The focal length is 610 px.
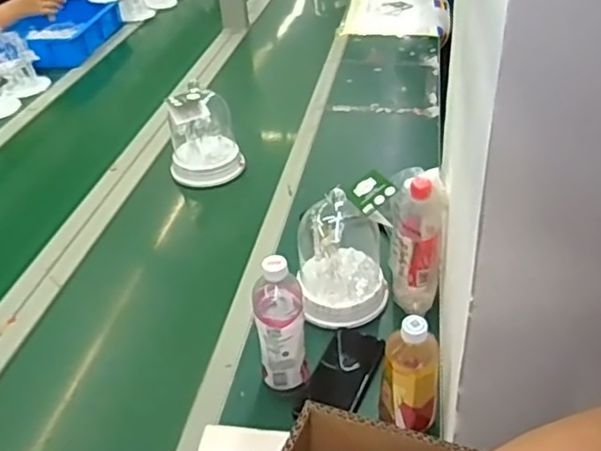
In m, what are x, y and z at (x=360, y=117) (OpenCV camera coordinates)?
(0.154, -0.271, 1.510)

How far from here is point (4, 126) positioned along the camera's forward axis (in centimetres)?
158.7

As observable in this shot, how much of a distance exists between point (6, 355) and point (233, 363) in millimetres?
354

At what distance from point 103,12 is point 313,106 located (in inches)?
35.05

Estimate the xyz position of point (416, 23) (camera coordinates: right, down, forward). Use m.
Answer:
(0.403, -0.694, 2.031)

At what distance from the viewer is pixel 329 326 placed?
960 millimetres

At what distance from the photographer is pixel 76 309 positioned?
3.691ft

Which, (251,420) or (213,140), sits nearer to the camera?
(251,420)

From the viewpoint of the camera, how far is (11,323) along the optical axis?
103.7 cm

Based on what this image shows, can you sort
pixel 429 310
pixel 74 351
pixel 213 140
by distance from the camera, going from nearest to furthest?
pixel 429 310, pixel 74 351, pixel 213 140

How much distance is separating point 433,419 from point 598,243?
1.280ft

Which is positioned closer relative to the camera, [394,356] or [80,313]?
[394,356]

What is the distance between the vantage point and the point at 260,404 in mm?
876

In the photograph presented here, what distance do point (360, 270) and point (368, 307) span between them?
7.1 cm

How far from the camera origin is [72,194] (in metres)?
1.49

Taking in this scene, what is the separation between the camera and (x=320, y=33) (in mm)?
2161

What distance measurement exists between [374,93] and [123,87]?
3.101 ft

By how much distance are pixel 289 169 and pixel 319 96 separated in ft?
1.20

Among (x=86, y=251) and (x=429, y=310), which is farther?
(x=86, y=251)

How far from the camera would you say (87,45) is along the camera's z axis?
1896mm

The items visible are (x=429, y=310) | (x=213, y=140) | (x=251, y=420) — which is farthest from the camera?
(x=213, y=140)

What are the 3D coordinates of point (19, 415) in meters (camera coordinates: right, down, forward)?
(-0.405, 0.276, 0.972)

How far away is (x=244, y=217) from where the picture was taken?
1345mm
